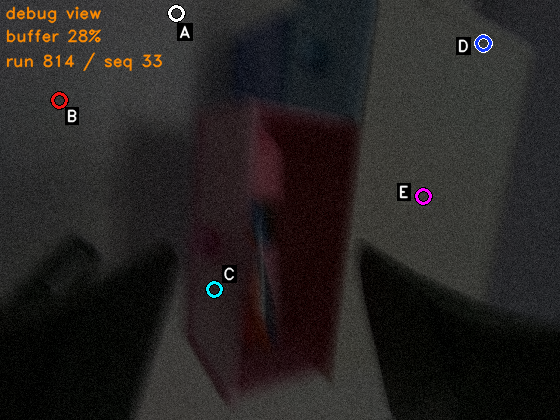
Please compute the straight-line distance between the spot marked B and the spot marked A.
11.1 centimetres
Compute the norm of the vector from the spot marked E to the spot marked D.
11.1 centimetres
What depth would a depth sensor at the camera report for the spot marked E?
21.9 centimetres
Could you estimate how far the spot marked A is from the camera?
26.6 centimetres
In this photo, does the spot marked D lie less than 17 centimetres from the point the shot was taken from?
no
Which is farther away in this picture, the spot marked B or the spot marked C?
the spot marked B
